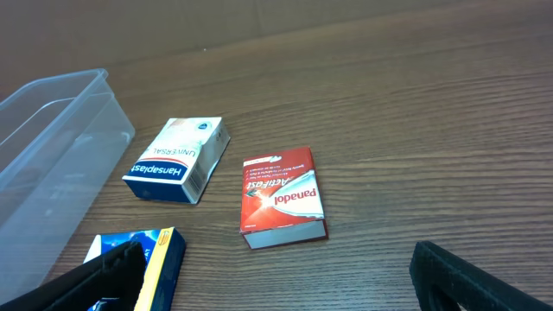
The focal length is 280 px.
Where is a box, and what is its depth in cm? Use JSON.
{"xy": [282, 215], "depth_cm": 23.2}
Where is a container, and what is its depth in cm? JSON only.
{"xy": [67, 130], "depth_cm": 30.0}
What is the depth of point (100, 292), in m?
0.07
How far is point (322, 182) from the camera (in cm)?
28.7
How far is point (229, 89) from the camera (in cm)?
46.1
